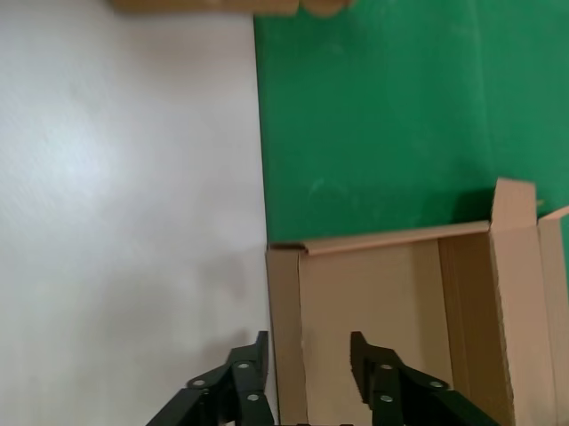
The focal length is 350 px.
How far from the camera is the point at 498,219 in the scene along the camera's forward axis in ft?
0.982

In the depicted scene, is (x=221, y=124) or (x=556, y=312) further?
(x=556, y=312)

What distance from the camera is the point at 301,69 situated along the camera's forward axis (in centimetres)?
26.7

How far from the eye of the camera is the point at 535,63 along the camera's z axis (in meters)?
0.417

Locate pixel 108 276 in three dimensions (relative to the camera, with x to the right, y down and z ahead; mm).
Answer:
(-103, 36, 201)

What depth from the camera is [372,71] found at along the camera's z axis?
298mm

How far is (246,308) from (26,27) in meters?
0.208

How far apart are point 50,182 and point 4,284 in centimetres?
5.7

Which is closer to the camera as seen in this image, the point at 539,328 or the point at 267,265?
the point at 267,265

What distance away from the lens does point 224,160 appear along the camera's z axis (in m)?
0.238

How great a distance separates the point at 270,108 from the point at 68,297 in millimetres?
177

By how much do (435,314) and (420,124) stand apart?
17.6 cm

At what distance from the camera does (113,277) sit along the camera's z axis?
202 mm

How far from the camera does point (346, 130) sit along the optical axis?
0.283 meters

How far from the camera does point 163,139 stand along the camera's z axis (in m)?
0.219

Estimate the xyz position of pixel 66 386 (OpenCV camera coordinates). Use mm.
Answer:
(-120, 94, 188)

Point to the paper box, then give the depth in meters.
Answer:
[383,301], 0.292 meters

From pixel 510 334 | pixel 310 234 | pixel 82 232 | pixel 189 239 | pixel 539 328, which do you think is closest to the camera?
pixel 82 232
